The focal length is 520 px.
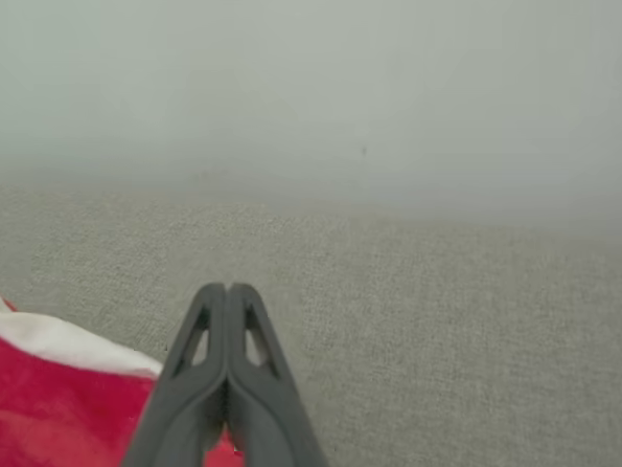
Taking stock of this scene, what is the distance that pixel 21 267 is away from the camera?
28.2cm

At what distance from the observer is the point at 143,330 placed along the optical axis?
0.241 meters

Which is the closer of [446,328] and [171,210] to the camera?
[446,328]

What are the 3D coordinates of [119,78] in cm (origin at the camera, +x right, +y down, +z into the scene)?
(-21.3, -17.3, 54.7)

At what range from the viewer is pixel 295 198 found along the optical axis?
0.611 m

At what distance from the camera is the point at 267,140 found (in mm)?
565

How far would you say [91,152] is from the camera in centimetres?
63.5

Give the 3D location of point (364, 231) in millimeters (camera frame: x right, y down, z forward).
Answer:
(29, 0, 304)

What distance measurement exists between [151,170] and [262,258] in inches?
15.87

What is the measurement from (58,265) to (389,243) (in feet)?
0.625

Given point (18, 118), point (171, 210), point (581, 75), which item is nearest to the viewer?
point (171, 210)

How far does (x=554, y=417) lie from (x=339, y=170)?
0.394m

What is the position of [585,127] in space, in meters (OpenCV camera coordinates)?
(0.236, -0.092, 0.483)

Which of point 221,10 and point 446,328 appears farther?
point 221,10

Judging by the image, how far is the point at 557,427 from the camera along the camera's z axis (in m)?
0.206

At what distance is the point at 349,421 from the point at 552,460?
71 millimetres

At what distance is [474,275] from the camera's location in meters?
0.272

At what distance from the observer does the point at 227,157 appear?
593 mm

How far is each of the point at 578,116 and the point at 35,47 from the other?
0.558 m

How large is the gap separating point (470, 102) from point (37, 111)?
0.507 meters

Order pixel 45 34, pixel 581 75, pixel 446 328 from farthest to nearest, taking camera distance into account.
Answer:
pixel 45 34
pixel 581 75
pixel 446 328

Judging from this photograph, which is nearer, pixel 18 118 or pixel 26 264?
pixel 26 264

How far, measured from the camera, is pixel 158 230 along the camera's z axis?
31.1 centimetres
